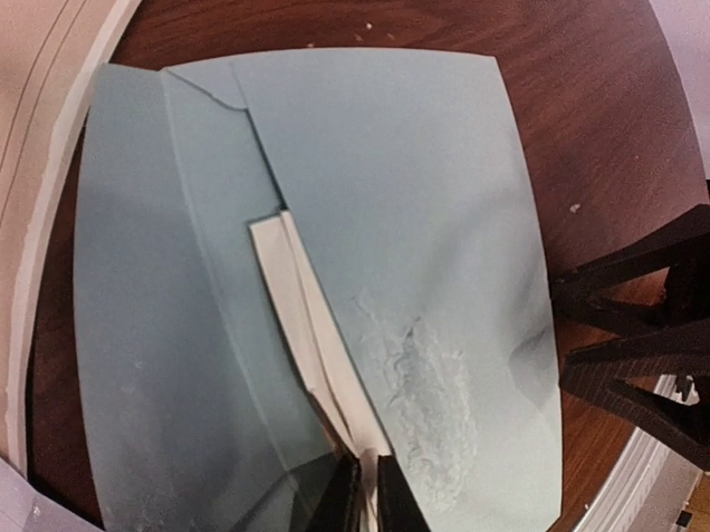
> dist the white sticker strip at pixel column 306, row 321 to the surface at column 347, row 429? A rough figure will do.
0.03 meters
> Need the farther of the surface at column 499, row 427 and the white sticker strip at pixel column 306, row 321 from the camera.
the surface at column 499, row 427
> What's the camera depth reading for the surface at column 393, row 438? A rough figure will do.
0.10 meters
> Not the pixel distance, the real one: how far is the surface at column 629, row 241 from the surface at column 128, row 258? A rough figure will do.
0.23 meters
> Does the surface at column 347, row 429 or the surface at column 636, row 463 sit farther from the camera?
the surface at column 636, row 463
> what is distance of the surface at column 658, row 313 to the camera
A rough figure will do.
0.13 meters
